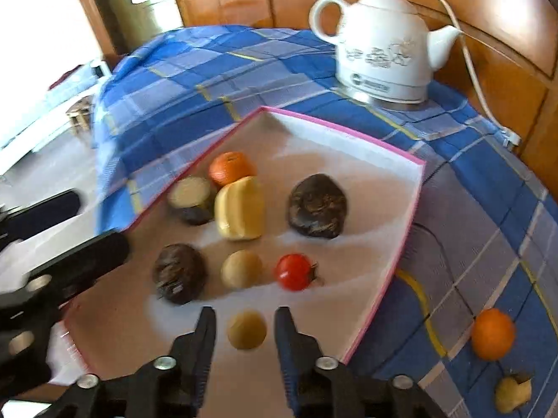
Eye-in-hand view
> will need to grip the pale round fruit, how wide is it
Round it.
Roughly 3 centimetres.
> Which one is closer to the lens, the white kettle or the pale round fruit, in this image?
Going with the pale round fruit.
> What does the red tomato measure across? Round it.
Best guess: 3 centimetres.
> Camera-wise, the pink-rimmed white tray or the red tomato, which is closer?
The red tomato is in front.
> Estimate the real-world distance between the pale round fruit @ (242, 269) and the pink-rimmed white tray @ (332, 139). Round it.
17 centimetres
